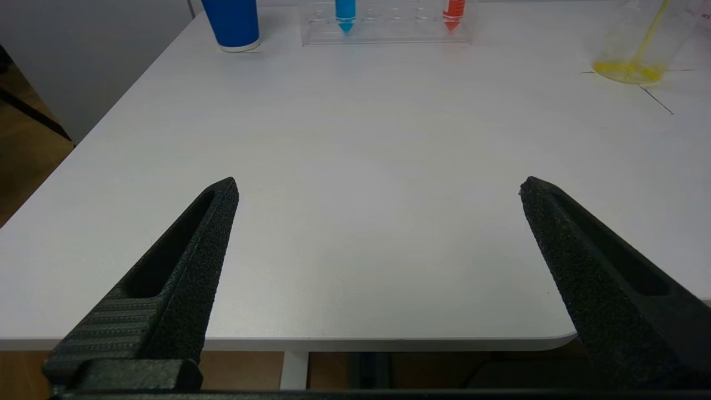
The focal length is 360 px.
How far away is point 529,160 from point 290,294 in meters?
0.259

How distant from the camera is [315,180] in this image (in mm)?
337

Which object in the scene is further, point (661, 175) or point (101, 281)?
point (661, 175)

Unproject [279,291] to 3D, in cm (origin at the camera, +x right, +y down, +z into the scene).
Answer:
(-5.3, 6.8, 25.9)

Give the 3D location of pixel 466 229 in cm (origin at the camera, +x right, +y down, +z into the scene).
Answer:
(9.4, 2.6, 29.2)

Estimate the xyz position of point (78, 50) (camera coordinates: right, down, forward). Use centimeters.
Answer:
(-57.8, -31.0, 75.0)

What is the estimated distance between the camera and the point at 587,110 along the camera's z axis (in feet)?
1.326

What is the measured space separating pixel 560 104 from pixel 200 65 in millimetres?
465

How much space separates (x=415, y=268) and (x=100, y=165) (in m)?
0.330

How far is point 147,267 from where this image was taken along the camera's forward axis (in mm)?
81

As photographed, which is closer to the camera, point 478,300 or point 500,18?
point 478,300

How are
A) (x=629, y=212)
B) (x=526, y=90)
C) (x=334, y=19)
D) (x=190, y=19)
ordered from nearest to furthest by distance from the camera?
(x=629, y=212)
(x=526, y=90)
(x=334, y=19)
(x=190, y=19)

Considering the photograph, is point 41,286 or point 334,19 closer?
point 41,286

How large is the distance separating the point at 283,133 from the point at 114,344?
341mm

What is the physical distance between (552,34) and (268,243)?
0.518 m

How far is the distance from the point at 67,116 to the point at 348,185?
3.031 feet

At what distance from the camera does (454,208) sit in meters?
0.309

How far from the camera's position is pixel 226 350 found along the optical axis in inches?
9.59

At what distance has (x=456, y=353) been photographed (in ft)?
0.841

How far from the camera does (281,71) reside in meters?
0.477

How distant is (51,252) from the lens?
0.290 meters

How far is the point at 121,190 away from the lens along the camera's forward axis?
1.108ft

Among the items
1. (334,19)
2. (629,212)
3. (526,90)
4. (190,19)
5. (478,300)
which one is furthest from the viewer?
(190,19)
